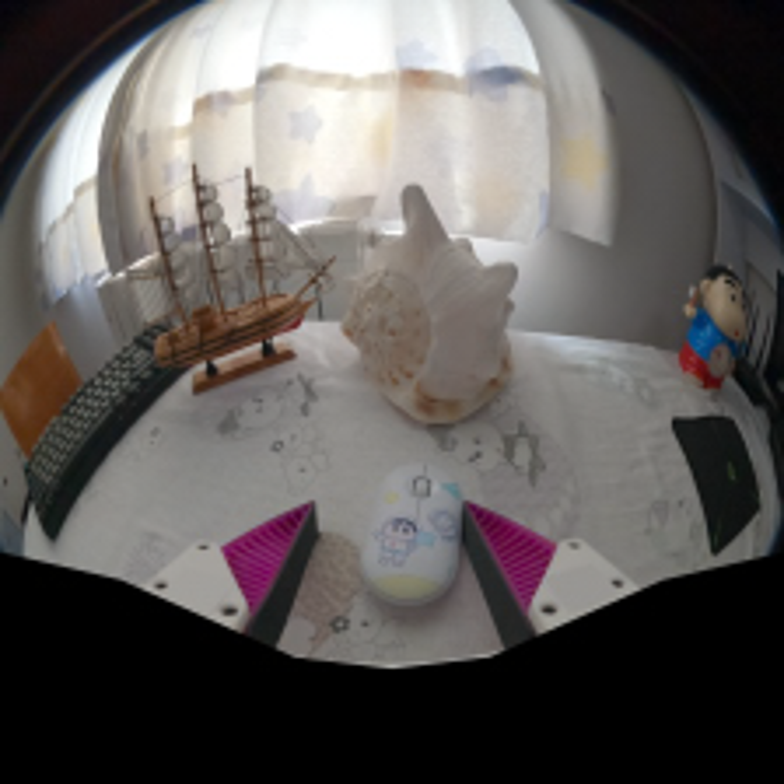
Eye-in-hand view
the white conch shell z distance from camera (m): 0.246
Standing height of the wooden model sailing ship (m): 0.200
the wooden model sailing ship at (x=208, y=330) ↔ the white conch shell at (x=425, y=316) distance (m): 0.218
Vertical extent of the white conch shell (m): 0.161
